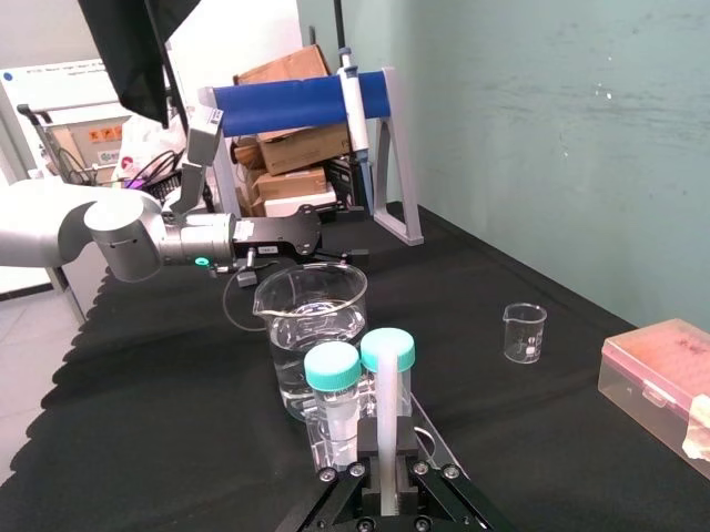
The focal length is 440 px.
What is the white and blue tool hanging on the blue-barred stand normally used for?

Transferring measured amounts of liquid

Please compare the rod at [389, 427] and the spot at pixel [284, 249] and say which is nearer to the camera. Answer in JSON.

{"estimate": "rod at [389, 427]"}

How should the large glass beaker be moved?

Slowly and upright, to avoid spills

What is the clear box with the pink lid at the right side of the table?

It looks like a plastic pipette tip box.

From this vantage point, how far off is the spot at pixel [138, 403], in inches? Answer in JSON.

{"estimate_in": 16.9}

